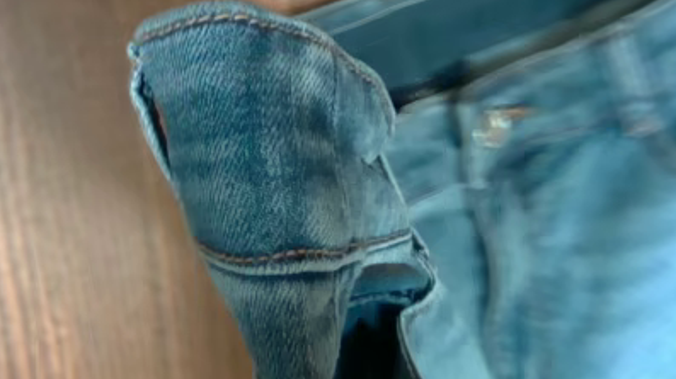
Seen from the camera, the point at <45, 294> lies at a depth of 8.3 inches.
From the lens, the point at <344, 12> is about 8.8 inches away.
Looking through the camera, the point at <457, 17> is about 9.6 inches away.
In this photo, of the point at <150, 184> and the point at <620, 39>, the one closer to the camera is the point at <150, 184>.
